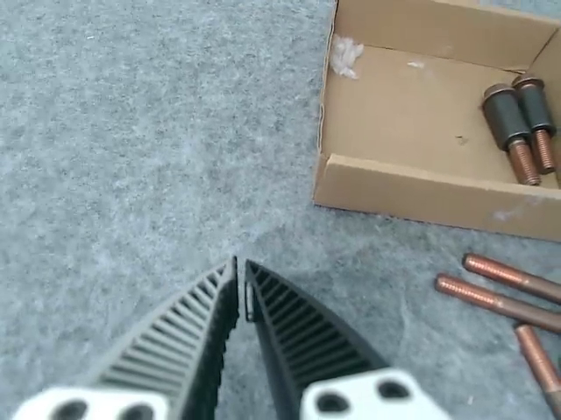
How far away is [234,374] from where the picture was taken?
0.185 m

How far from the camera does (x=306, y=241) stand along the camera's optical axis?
22.0 cm

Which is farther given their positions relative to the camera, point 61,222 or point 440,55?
point 440,55

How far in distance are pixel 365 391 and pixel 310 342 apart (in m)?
0.021

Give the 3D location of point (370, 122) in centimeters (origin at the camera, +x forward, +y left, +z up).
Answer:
(26.6, -6.5, 5.8)

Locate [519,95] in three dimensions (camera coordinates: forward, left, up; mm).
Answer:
(262, -161, 74)

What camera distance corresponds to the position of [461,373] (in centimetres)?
19.2

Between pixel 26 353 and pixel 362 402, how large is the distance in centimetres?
17.6

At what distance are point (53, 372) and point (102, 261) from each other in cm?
5.5

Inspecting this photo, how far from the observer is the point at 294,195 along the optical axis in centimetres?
23.2

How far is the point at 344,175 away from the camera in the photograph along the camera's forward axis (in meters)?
0.197

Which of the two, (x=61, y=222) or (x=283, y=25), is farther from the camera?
(x=283, y=25)

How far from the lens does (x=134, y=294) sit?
0.201m

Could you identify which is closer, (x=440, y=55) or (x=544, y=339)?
(x=544, y=339)

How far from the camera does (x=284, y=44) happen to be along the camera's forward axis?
0.292 meters

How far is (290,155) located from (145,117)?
0.310 ft

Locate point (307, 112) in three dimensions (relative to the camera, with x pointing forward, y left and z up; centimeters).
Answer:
(26.2, -2.2, 6.4)

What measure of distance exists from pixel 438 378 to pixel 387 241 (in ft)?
0.235

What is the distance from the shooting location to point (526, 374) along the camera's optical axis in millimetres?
194

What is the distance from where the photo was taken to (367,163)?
0.192 metres

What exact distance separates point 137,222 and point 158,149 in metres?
0.049
